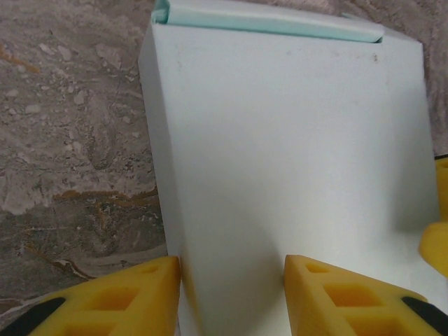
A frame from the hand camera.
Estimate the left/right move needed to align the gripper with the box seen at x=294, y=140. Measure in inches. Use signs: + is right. +0.9
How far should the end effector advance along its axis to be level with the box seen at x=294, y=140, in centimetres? 2.6
